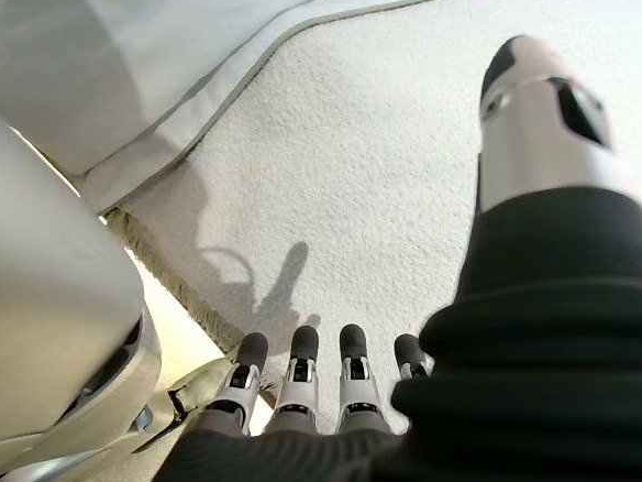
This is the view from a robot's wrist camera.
From the camera, how far is the beige blanket at (397, 173) (centimetres)? -> ~31.4 cm
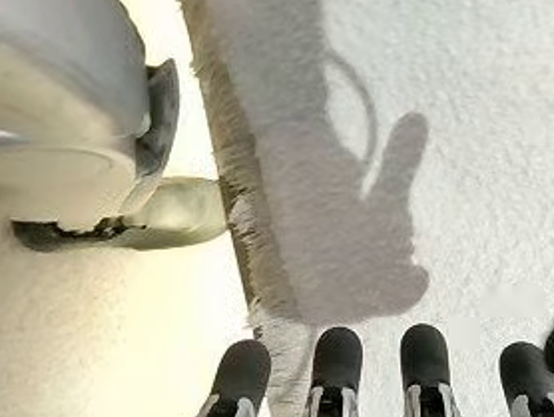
From the camera, how far is the hanging white textured blanket at (545, 12) (centimetres)? -> ~27.1 cm
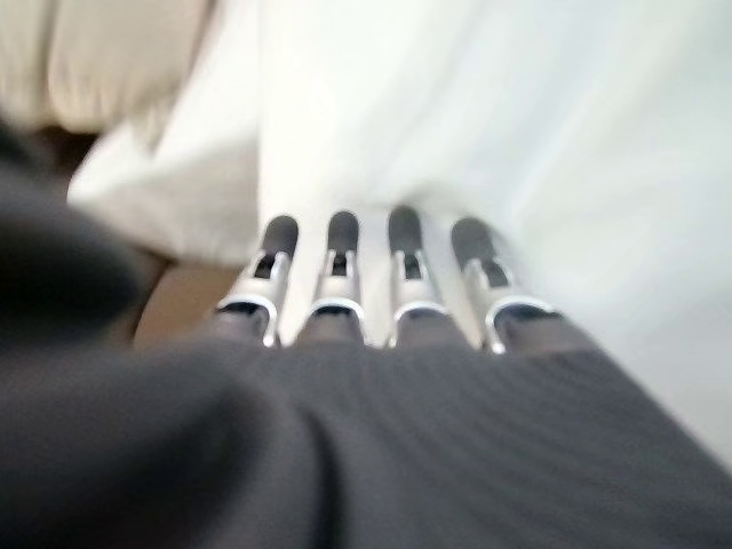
From the camera, how far is the spot at (168, 76) (centimetres)? -> ~31.5 cm
